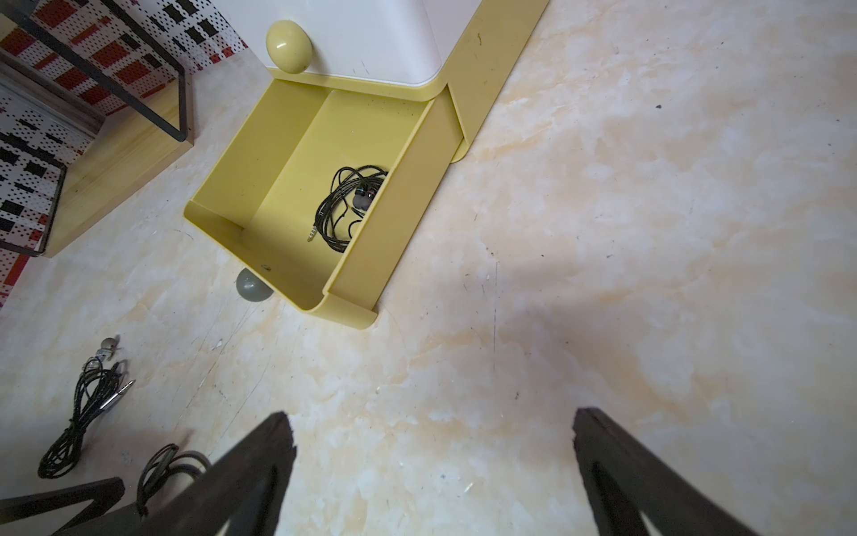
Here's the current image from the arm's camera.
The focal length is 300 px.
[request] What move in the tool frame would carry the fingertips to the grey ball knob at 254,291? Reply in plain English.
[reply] You'd move 145 millimetres to the left, 39 millimetres down and 143 millimetres forward.
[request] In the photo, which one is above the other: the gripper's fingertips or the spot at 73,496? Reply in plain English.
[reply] In the photo, the gripper's fingertips are above the spot at 73,496.
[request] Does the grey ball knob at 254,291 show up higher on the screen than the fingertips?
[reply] Yes.
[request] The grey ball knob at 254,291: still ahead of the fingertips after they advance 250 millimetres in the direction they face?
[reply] no
